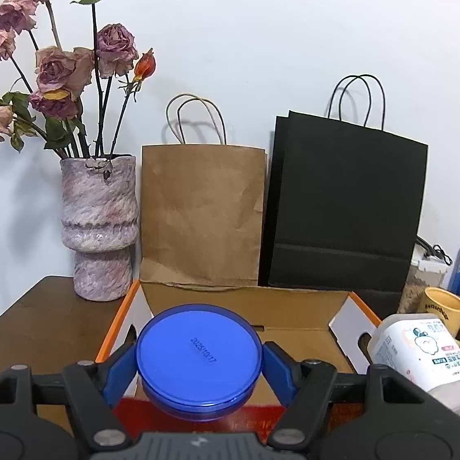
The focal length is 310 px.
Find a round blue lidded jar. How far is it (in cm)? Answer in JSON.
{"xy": [198, 356], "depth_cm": 14.6}
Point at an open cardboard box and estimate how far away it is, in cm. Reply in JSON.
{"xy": [243, 299], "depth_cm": 44.6}
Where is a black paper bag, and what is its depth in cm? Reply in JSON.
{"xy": [345, 205], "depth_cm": 42.3}
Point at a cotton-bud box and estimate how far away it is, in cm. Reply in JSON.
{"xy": [423, 360], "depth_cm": 14.1}
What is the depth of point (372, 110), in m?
0.455
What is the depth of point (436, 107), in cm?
42.8
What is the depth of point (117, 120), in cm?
49.6
